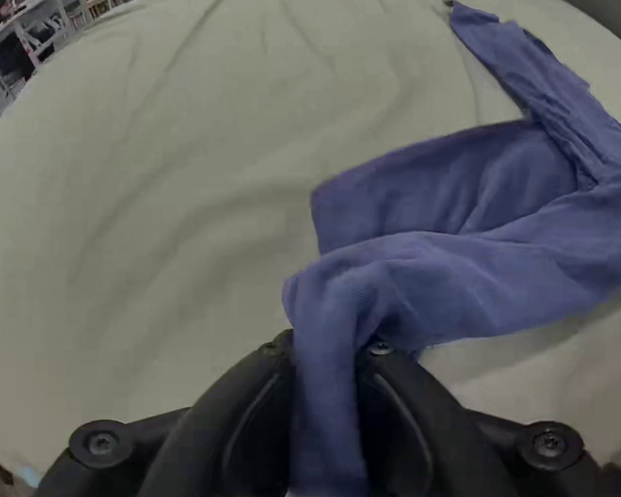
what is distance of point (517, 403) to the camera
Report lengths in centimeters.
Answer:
13.2 cm
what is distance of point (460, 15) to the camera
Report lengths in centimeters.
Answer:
30.3 cm
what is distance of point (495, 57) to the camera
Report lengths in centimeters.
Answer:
25.2 cm
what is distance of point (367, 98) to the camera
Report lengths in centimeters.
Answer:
24.0 cm
